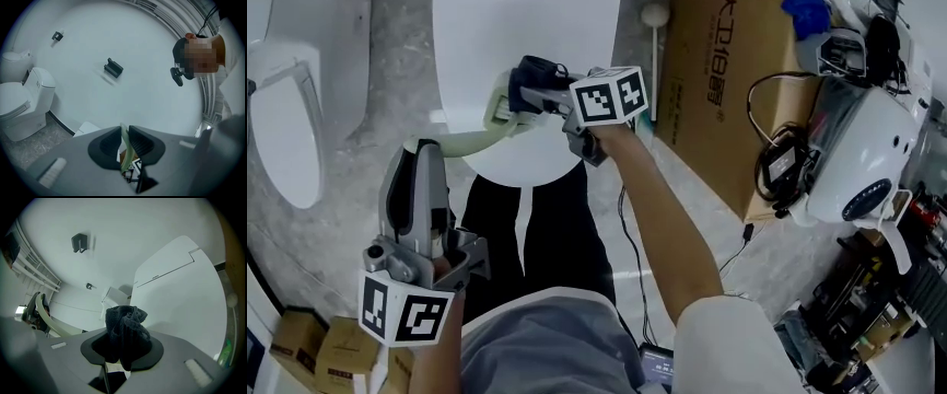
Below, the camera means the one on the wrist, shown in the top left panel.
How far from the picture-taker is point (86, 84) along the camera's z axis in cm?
55.1

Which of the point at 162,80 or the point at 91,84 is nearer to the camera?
the point at 91,84

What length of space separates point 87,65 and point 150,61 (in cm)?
75.3

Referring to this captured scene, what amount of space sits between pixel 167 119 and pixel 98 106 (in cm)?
103.8

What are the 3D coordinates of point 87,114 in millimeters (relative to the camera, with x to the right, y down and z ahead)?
(-425, 190, 597)

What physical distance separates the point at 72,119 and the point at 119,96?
69.0 centimetres

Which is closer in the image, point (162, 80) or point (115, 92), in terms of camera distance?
point (115, 92)

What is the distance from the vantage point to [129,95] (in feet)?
2.08

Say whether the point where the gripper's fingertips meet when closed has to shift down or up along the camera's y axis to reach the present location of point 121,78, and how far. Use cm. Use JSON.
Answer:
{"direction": "up", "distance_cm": 26.6}

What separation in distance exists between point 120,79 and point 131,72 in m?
0.14

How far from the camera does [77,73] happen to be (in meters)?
0.51

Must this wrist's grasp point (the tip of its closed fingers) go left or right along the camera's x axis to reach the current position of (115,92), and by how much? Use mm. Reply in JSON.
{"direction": "left", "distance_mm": 93}

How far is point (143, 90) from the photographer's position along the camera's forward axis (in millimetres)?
649

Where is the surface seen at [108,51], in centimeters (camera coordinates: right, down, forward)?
(-16.9, -51.7, 52.9)

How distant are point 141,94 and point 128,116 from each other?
0.985 ft

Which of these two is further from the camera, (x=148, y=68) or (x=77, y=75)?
(x=148, y=68)

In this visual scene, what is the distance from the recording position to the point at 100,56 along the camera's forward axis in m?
0.53

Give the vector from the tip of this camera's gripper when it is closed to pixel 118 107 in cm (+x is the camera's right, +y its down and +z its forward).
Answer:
(-7.1, 4.7, 52.6)

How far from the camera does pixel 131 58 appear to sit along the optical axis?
0.58 meters

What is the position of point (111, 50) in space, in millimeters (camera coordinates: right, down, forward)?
(-136, -539, 531)

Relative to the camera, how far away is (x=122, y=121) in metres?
0.67

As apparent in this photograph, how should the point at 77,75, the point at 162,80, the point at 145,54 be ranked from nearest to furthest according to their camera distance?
the point at 77,75 < the point at 145,54 < the point at 162,80

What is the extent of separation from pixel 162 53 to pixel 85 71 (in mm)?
1045

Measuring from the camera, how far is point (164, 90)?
694mm

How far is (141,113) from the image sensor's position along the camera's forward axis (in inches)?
27.23

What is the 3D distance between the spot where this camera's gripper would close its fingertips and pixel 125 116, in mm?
584

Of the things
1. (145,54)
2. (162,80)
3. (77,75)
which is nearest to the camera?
(77,75)
